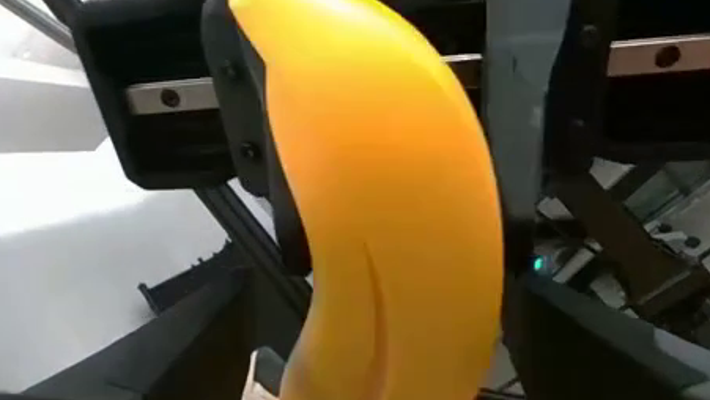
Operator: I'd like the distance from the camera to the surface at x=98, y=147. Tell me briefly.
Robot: I'd estimate 3.64 m.
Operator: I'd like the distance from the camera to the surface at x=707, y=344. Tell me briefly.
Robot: I'd estimate 0.58 m.
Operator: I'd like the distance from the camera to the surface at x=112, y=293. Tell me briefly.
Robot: I'd estimate 2.98 m.
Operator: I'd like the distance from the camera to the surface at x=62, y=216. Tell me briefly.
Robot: I'd estimate 3.07 m.
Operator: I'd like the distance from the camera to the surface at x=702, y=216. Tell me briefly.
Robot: I'd estimate 2.98 m.
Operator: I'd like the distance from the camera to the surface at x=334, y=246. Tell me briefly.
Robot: I'd estimate 0.07 m.
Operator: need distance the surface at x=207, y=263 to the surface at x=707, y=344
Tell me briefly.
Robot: About 3.17 m apart.
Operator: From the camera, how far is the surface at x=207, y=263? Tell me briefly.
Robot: Its depth is about 3.41 m.
